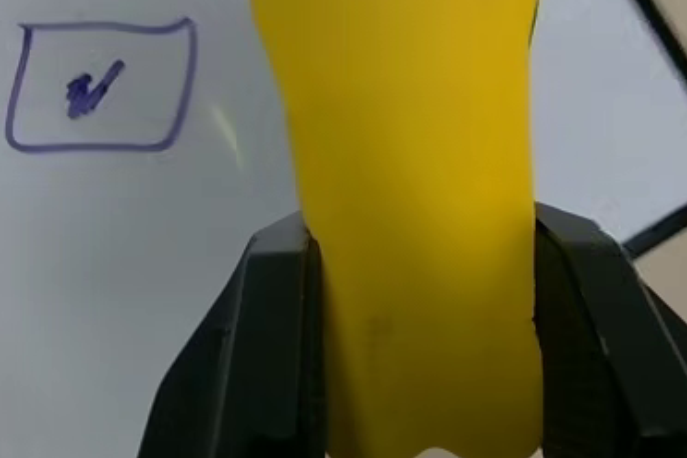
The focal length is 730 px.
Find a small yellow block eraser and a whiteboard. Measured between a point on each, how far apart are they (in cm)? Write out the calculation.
Small yellow block eraser: at (394, 30), depth ≈ 8.2 cm
Whiteboard: at (28, 150), depth ≈ 16.7 cm
Offset across the image ≈ 7.9 cm
Depth offset = 16.7 - 8.2 = 8.5 cm
Straight-line distance = √(offset across the image² + depth offset²) = √(7.9² + 8.5²) = 11.6 cm
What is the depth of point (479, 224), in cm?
8.1
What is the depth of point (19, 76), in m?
0.17
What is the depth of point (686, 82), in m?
0.17
